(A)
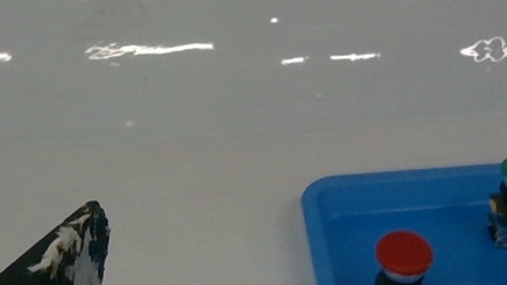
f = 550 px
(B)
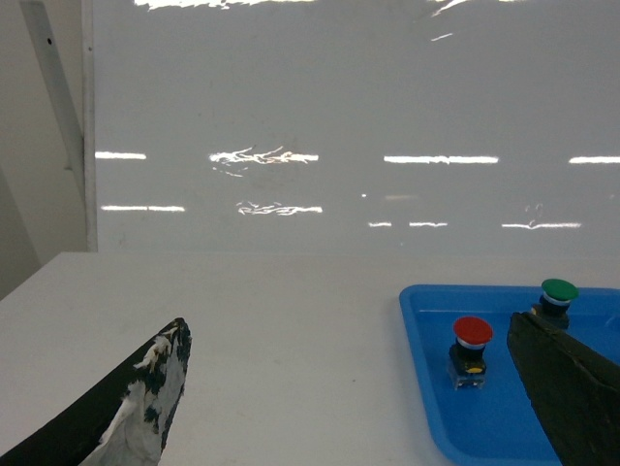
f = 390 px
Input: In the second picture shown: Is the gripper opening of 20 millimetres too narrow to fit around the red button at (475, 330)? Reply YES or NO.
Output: YES
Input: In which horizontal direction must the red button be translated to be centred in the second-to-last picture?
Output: left
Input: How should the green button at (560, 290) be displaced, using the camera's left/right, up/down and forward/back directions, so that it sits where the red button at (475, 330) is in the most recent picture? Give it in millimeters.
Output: 124 to the left, 33 down, 57 back
